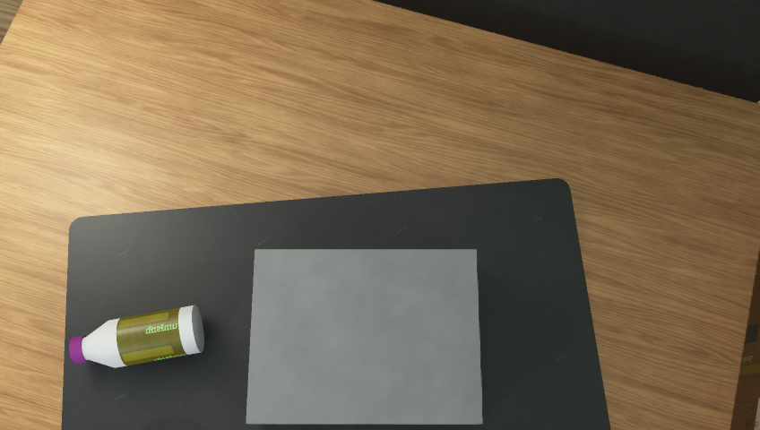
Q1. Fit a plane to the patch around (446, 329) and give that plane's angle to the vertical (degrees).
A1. ~90 degrees.

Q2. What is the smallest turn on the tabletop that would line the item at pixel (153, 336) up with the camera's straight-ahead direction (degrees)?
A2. ~80 degrees.

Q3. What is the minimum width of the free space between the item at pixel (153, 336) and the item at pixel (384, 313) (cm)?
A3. ~7 centimetres.

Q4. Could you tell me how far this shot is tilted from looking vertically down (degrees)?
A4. ~16 degrees.

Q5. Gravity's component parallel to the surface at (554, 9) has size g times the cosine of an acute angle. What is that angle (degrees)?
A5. ~0 degrees.

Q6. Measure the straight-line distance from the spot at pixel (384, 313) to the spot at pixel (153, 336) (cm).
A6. ~26 centimetres.

